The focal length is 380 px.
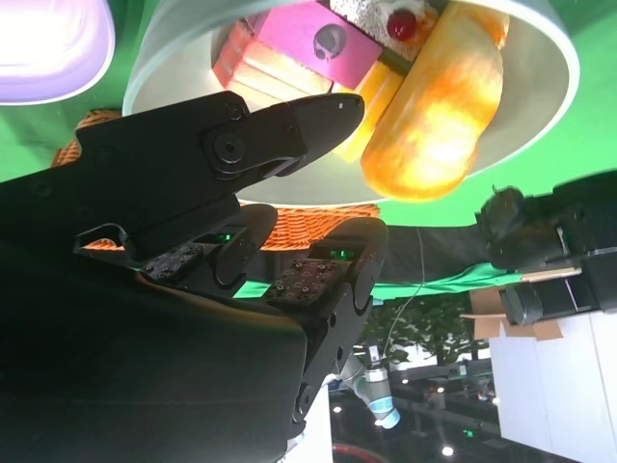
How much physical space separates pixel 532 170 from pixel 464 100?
404mm

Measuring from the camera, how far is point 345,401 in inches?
199.22

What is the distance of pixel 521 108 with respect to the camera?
0.609 feet

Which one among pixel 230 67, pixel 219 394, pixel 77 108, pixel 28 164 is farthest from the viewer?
pixel 28 164

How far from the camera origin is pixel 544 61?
157 mm

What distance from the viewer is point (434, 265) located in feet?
3.37

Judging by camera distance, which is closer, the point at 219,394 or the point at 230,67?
the point at 219,394

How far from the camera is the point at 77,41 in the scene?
21.7cm

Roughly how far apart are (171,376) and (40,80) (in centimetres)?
26.1

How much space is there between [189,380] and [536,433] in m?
2.57

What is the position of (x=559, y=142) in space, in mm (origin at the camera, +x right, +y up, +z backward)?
(275, 99, -414)

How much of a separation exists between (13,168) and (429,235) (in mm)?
913

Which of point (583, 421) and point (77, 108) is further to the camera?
point (583, 421)

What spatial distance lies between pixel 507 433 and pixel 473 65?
266.1 centimetres

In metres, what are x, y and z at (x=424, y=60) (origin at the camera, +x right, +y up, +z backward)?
(0.049, 0.075, -0.165)

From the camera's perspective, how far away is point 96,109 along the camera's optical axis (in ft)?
0.96

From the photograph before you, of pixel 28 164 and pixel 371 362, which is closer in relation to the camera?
pixel 28 164

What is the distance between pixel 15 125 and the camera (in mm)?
308

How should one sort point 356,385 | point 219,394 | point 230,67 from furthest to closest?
point 356,385 → point 230,67 → point 219,394

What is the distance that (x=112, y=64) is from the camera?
24.6 cm

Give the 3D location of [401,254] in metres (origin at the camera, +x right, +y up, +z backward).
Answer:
(0.236, -0.063, -1.003)

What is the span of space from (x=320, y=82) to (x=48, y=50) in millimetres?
166

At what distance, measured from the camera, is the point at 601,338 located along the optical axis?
1702 millimetres
